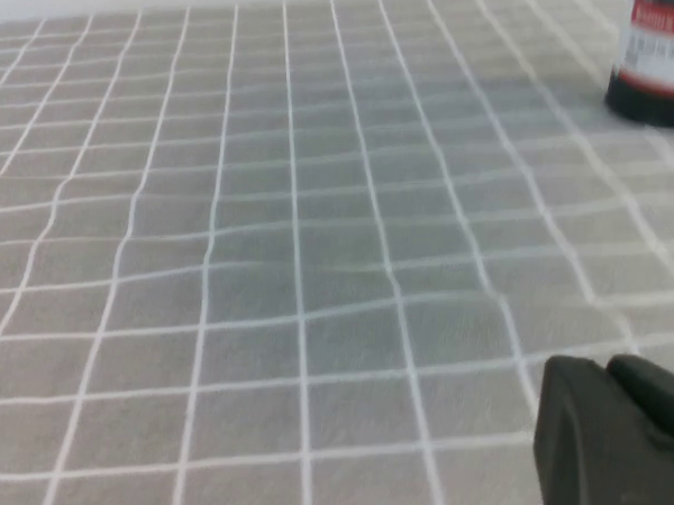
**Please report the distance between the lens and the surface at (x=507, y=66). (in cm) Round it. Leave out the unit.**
57

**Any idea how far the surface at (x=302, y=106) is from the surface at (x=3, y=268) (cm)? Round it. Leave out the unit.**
25

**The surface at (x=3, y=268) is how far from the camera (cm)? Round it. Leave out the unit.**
38

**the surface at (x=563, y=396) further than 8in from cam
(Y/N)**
N

